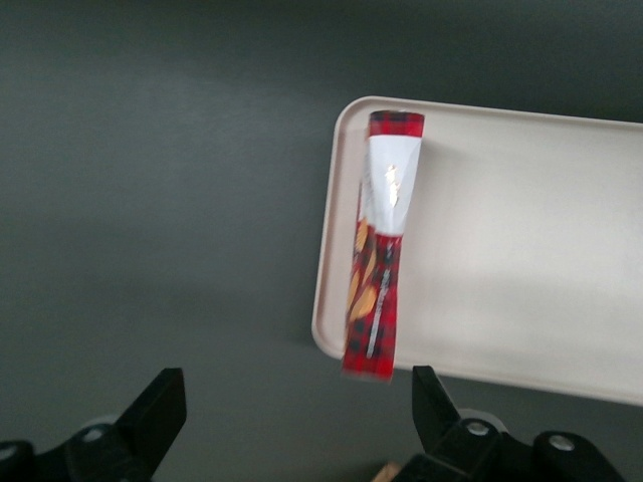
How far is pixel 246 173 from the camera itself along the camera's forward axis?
405 mm

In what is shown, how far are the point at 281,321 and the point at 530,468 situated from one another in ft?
1.127

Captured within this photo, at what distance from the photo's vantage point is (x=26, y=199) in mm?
439

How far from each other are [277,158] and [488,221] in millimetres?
220

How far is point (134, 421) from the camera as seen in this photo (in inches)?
4.46

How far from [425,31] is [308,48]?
11.2 centimetres

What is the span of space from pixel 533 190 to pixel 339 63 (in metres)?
0.225

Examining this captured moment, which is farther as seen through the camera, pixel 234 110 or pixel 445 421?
pixel 234 110

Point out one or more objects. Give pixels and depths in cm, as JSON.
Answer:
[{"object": "red cookie box", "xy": [382, 272], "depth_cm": 29.8}, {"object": "cream-white tray", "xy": [522, 251], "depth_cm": 38.2}]

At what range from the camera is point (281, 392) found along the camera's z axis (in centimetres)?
43.6

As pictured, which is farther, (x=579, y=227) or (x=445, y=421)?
(x=579, y=227)

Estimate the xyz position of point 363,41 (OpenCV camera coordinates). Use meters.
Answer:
(0.037, -0.198, 0.374)

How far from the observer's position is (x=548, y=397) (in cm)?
40.1

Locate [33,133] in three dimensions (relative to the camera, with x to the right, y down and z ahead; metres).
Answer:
(-0.320, -0.125, 0.427)

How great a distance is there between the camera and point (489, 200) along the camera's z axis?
37.9 cm

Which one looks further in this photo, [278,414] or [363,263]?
[278,414]

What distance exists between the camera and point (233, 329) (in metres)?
0.432

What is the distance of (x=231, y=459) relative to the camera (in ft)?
1.494
